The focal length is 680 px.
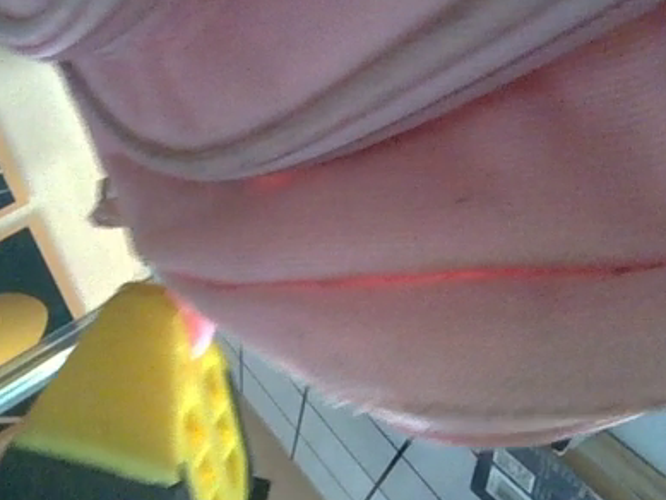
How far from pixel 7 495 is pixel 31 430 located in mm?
17

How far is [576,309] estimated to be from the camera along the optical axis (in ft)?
0.261

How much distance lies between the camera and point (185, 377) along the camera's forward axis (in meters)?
0.138

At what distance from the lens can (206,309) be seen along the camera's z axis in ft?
0.409

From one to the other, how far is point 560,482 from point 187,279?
0.787 ft

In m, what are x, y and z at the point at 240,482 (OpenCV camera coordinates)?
(-0.023, 0.058, 0.165)

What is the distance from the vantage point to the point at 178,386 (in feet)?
0.442

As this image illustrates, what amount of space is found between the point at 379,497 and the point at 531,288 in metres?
0.549

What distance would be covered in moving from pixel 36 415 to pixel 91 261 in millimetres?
718

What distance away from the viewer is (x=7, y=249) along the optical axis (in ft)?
2.280

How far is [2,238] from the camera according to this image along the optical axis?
0.679m

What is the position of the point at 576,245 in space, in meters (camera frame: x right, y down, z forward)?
(0.027, 0.000, 0.079)

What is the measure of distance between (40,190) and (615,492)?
589 mm

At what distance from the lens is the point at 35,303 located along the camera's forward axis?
0.791 metres

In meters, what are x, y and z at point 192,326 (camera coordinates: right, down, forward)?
(-0.030, 0.017, 0.144)

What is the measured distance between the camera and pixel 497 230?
0.274 feet

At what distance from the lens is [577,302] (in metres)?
0.079
